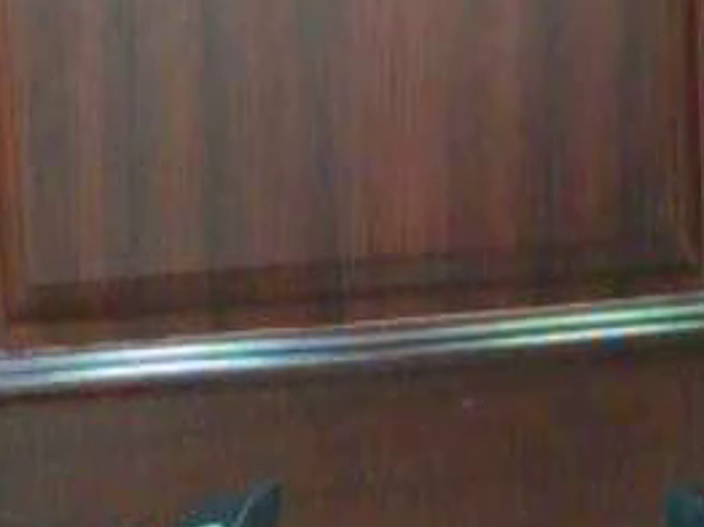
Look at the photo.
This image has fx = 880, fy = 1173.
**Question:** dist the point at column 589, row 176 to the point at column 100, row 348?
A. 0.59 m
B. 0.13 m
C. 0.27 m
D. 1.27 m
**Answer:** C.

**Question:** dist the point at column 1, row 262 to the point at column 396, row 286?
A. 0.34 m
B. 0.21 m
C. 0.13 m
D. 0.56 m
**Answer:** B.

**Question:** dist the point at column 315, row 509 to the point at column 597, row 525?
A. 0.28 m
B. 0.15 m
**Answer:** B.

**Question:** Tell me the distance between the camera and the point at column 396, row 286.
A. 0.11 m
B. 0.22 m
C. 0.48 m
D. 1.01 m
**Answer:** C.

